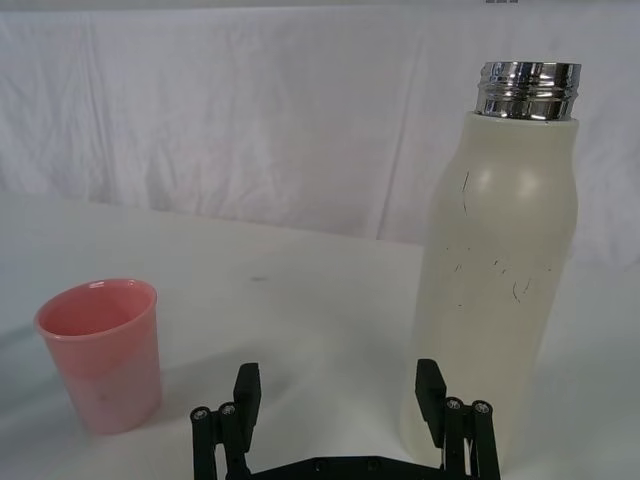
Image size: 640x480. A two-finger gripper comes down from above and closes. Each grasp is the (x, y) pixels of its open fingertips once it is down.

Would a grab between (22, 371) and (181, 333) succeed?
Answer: Yes

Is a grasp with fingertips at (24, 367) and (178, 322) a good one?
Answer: Yes

